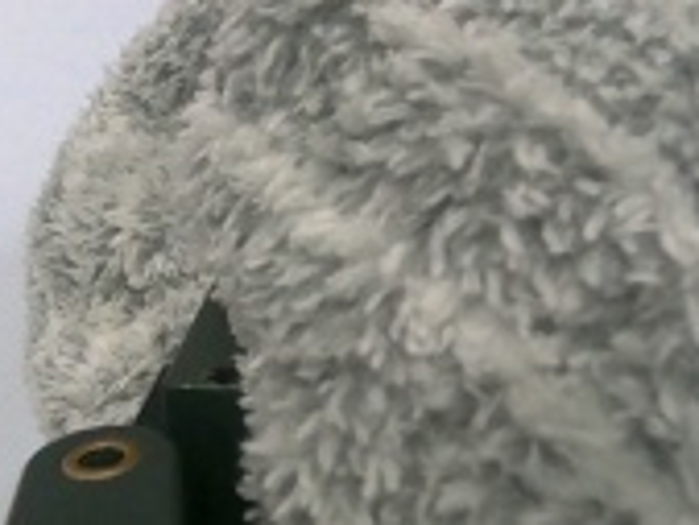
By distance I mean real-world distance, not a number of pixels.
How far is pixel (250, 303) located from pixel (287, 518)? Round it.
roughly 2cm
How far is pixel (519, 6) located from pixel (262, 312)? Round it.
roughly 4cm
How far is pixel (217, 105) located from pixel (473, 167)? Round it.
roughly 3cm
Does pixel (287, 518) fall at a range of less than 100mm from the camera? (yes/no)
yes
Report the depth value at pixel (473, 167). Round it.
roughly 8cm
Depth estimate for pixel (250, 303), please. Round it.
roughly 9cm
